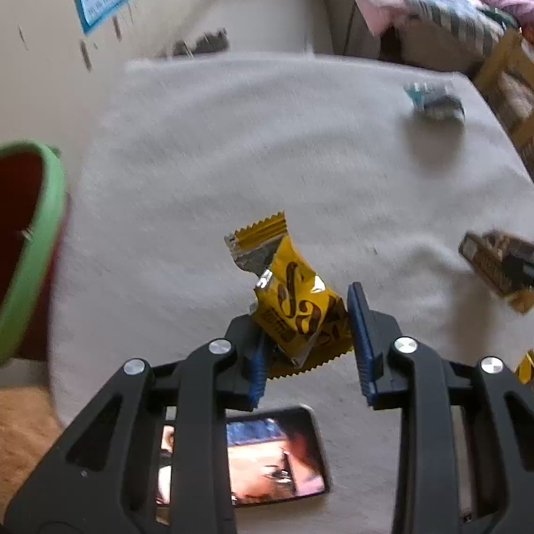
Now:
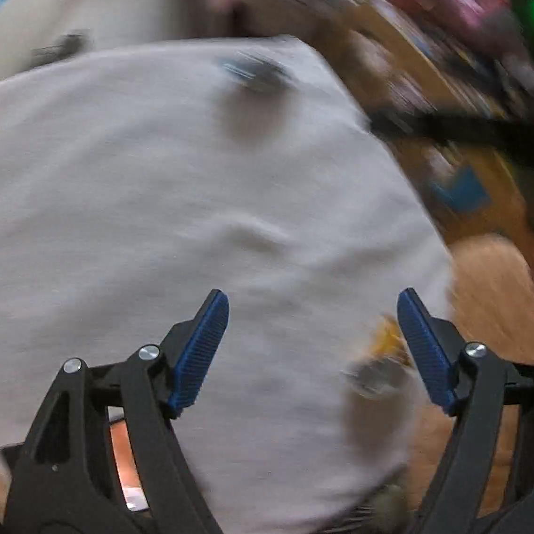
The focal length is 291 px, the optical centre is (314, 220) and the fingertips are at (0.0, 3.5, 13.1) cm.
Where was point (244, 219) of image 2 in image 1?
[430, 243]
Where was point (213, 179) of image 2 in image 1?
[401, 198]
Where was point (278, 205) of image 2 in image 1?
[456, 234]
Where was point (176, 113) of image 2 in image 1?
[361, 126]
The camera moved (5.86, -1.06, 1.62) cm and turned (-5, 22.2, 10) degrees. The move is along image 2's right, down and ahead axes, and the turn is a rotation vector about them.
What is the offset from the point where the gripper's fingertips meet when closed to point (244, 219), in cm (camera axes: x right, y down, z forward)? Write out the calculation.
In image 1: (430, 243)
Lens distortion: too large to triangulate
Depth by eye: about 23.6 cm
Right of the camera = (x - centre x) * depth / focal length = (244 - 314) * 23.6 / 291 = -5.7 cm
Down from the camera = (y - centre y) * depth / focal length = (219 - 220) * 23.6 / 291 = -0.1 cm
From the fingertips = (right, down, depth) - fingertips = (-5.7, -0.1, 23.6) - (0.0, 3.5, 13.1) = (-5.7, -3.6, 10.5) cm
Would the fingertips close on that exact spot? no
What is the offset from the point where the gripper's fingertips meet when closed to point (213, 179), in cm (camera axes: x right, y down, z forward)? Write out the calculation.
In image 1: (401, 198)
Lens distortion: too large to triangulate
Depth by eye: about 24.1 cm
Right of the camera: about -8.8 cm
Down from the camera: about -3.5 cm
From the fingertips = (right, down, depth) - fingertips = (-8.8, -3.5, 24.1) - (0.0, 3.5, 13.1) = (-8.8, -7.0, 11.0) cm
Would the fingertips close on that exact spot? no
